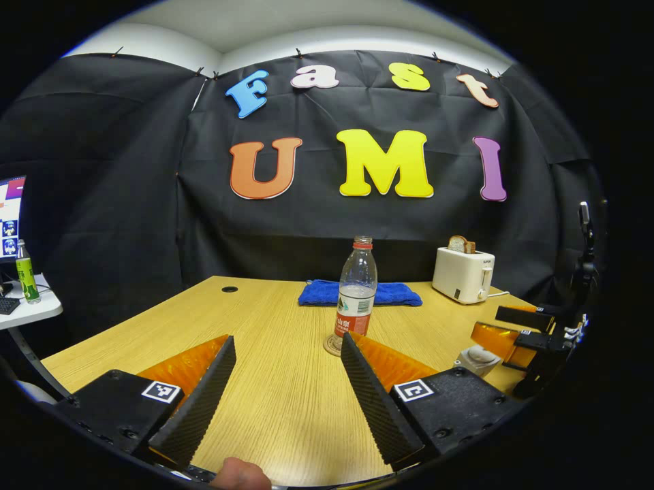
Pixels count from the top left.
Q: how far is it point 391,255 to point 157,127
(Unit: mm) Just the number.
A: 1087
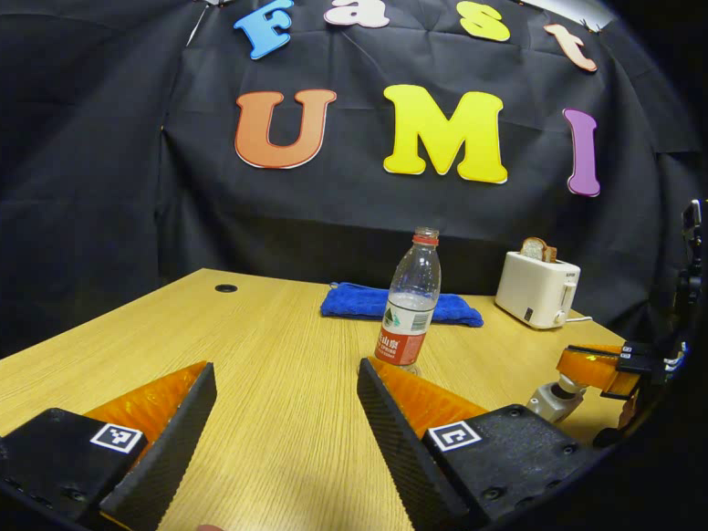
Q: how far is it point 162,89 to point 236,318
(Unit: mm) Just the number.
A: 825
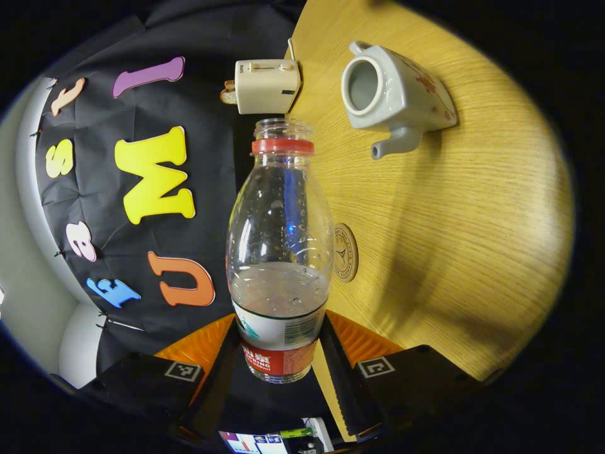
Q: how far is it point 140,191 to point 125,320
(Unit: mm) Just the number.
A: 859
